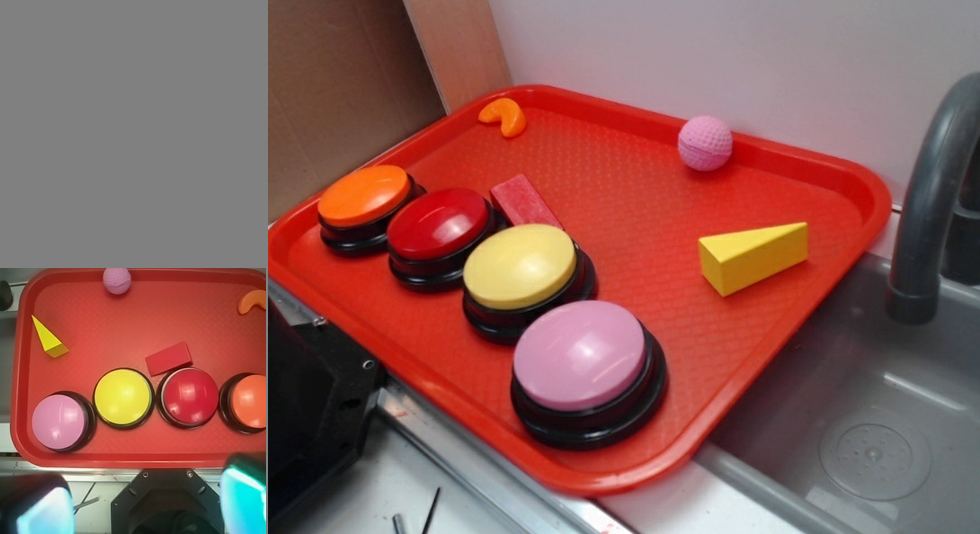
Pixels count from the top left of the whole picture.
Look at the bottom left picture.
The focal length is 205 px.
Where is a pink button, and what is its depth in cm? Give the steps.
Location: (59, 421)
Endpoints: (40, 442), (76, 401)
Apparent size = sqrt((76 - 40)^2 + (442 - 401)^2) = 55 px
Real size ≈ 7.1 cm
Depth = focal length * real size / apparent size = 205 * 7.1 / 55 = 26.5 cm
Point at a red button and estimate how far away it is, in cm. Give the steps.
Location: (189, 396)
Endpoints: (158, 398), (218, 398)
Apparent size = 218 - 158 = 60 px
Real size ≈ 7.9 cm
Depth = focal length * real size / apparent size = 205 * 7.9 / 60 = 27.0 cm
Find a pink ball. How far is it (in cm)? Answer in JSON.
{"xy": [116, 278], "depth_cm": 27.4}
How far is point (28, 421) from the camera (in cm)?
29.0
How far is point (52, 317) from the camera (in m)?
0.301
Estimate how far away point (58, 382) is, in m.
0.293
